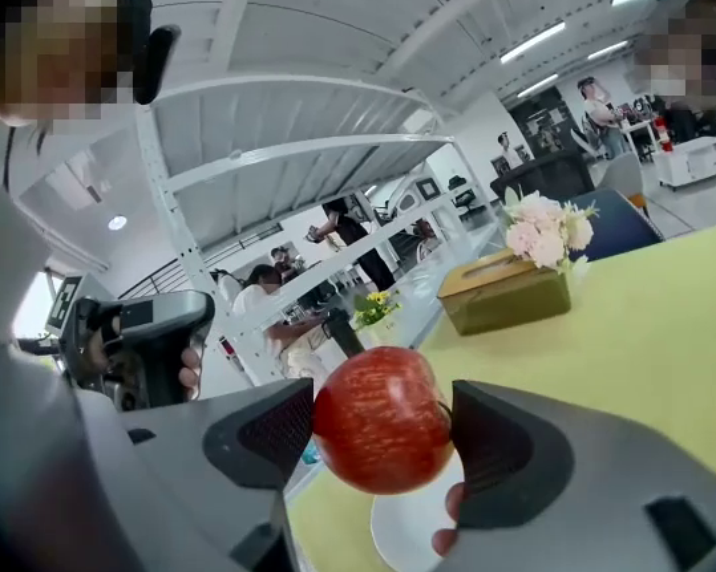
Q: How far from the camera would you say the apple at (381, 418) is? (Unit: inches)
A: 2.7
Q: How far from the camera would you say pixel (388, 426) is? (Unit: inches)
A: 2.6
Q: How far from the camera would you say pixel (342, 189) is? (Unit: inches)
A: 52.4
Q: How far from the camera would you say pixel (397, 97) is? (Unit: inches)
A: 45.5
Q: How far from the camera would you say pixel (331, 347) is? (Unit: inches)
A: 41.3
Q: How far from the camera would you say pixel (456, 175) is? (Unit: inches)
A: 181.6
